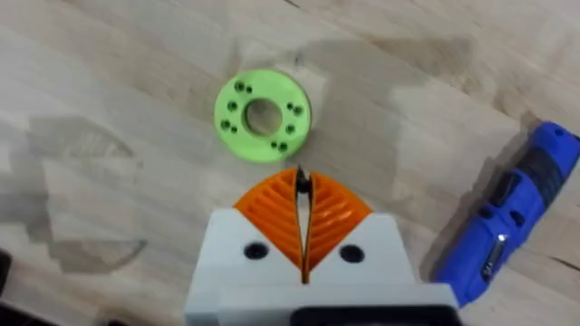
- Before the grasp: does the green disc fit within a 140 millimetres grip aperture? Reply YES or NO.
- YES
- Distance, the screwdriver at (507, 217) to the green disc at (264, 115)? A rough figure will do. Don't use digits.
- two hundred fifty millimetres
